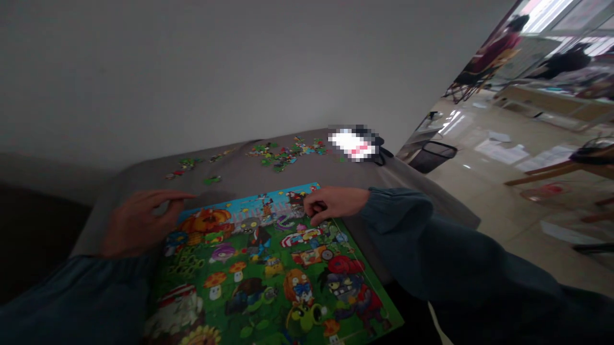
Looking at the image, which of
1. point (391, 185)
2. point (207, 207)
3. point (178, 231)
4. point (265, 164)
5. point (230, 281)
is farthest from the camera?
point (265, 164)

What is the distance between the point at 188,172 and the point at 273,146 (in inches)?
9.26

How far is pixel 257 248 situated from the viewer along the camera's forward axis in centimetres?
25.3

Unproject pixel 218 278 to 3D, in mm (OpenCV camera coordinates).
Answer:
(-134, 203, 222)

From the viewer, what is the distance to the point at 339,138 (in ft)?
1.543

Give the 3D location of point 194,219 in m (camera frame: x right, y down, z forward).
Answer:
(-0.223, 0.118, 0.292)

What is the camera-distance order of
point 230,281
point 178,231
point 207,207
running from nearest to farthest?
point 230,281 < point 178,231 < point 207,207

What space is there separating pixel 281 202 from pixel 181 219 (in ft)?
0.614

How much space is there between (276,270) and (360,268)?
12.6cm

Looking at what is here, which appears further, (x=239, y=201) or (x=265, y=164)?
(x=265, y=164)

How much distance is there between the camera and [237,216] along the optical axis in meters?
0.299

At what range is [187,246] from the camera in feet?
0.840

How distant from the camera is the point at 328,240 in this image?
10.46 inches

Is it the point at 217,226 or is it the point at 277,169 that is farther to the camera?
the point at 277,169

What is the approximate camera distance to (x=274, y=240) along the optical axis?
0.264 m

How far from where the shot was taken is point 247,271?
0.229m

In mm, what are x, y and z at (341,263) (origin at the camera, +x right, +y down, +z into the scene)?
(46, 187, 238)

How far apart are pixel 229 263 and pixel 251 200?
14.3 cm

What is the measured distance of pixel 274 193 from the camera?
34.2 cm

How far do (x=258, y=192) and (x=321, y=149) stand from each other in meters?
0.246

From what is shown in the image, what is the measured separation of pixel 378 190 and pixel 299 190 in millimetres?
171

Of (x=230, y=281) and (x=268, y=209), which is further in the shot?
(x=268, y=209)

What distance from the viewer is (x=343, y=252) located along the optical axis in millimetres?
251
